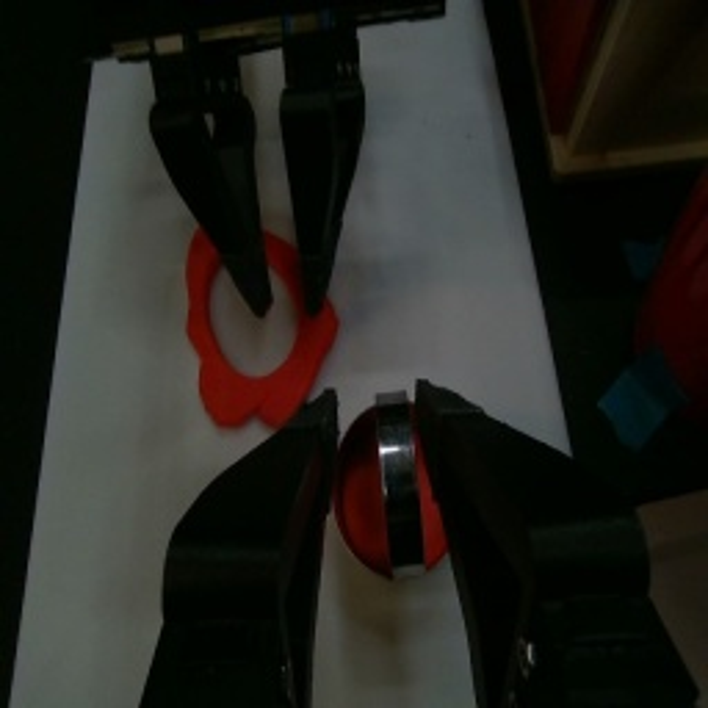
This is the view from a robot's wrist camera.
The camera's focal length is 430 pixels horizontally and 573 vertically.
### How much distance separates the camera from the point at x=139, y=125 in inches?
11.4 inches

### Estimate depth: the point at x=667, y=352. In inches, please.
7.6 inches

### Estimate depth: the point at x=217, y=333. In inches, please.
9.2 inches

